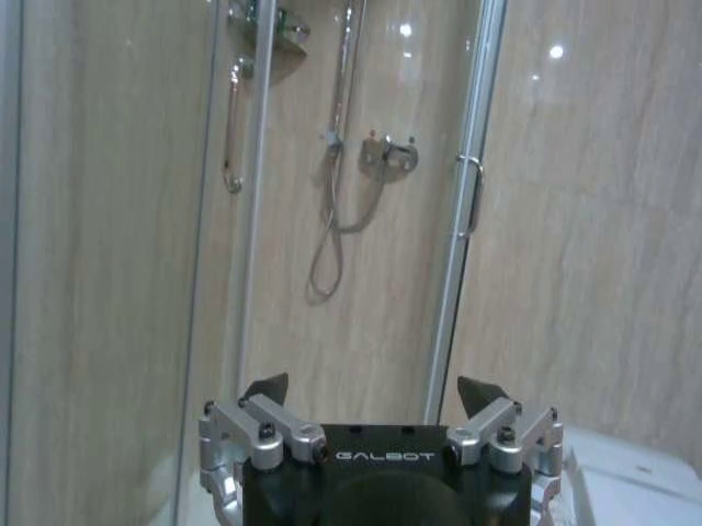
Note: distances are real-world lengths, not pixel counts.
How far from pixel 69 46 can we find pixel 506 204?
4.060ft

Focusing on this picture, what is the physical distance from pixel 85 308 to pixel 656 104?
5.463 ft

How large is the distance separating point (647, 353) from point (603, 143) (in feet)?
1.848

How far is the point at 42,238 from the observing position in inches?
25.87

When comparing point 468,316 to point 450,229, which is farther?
point 468,316

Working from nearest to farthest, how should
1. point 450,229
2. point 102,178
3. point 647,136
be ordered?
point 102,178, point 450,229, point 647,136

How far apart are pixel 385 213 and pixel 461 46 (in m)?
0.512

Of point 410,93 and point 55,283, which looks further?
point 410,93

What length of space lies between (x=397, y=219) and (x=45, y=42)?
3.294 ft

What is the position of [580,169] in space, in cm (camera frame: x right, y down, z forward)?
(76.8, -25.1, 123.3)

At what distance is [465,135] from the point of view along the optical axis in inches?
35.29

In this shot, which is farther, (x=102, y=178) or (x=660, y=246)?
(x=660, y=246)

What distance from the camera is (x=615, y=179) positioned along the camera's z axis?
1.218 metres

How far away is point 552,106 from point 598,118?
15.2 cm

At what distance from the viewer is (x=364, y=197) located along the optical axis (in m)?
1.345

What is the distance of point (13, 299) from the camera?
0.645 meters

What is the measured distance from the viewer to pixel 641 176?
1205 mm

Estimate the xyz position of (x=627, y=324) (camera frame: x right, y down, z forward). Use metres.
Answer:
(0.932, 0.153, 1.234)

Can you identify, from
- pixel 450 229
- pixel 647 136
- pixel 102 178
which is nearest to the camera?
pixel 102 178

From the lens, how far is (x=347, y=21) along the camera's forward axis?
1.318m

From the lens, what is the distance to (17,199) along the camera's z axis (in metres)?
0.633

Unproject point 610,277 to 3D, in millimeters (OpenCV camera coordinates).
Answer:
(873, 30, 1236)

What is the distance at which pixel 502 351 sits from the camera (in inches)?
51.41
